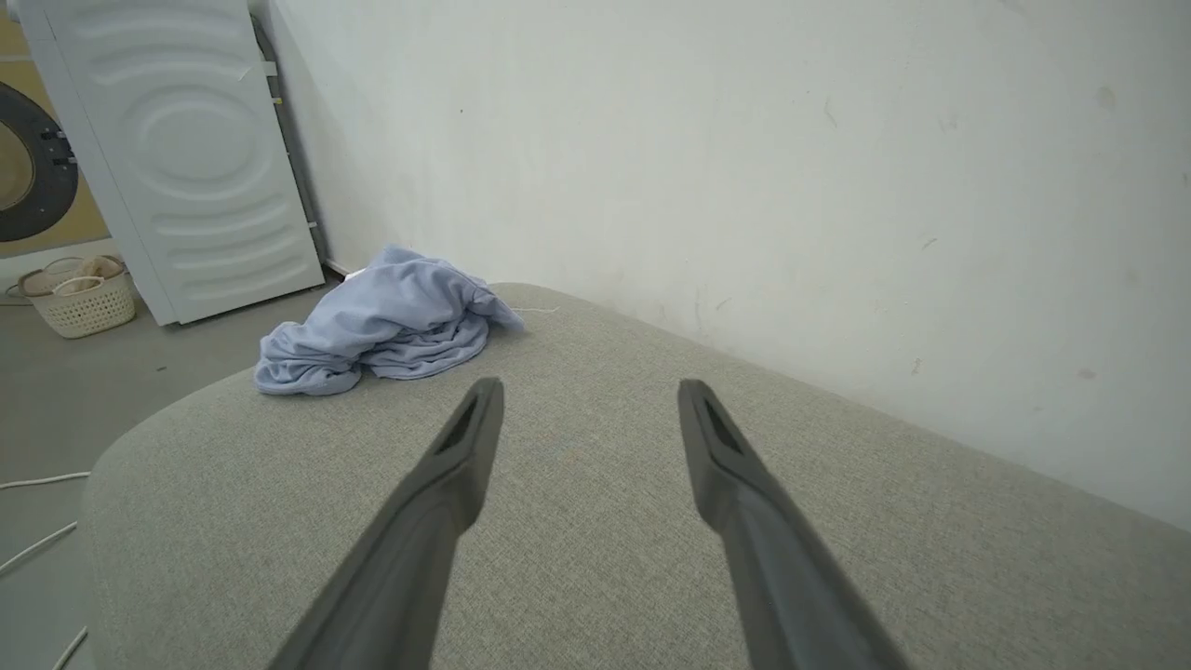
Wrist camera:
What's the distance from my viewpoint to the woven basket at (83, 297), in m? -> The z-distance from the camera to the woven basket at (83, 297) is 1.233 m.
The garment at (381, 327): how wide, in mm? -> To grasp the garment at (381, 327), the gripper must open about 112 mm.
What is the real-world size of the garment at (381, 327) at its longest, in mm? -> Physically, the garment at (381, 327) is about 216 mm in length.
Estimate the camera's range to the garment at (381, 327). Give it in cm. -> The garment at (381, 327) lies at roughly 39.3 cm from the camera.
